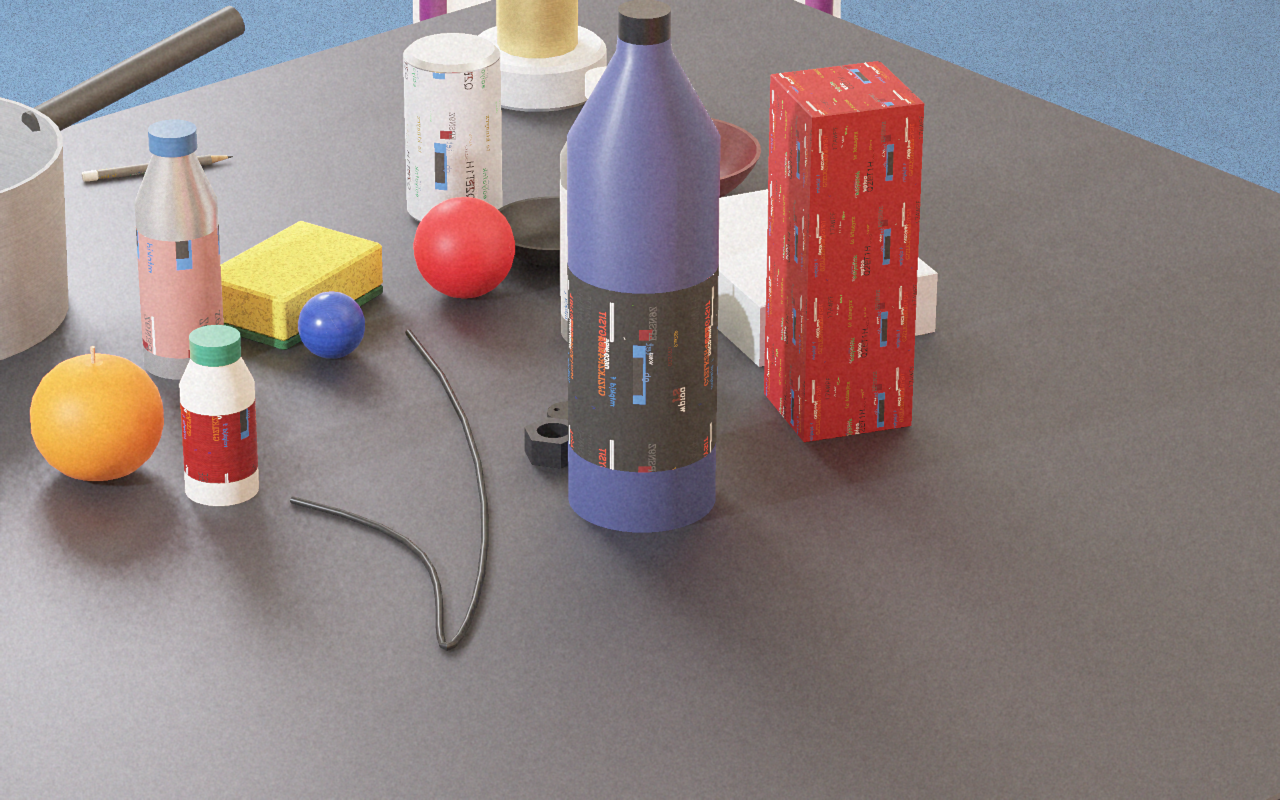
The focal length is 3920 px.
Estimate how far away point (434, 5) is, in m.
3.848
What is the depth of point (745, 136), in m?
2.757
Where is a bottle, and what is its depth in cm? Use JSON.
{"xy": [642, 288], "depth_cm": 223.5}
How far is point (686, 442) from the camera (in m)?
2.288
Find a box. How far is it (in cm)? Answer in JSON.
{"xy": [842, 249], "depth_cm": 235.8}
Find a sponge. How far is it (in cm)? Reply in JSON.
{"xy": [295, 278], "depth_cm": 253.4}
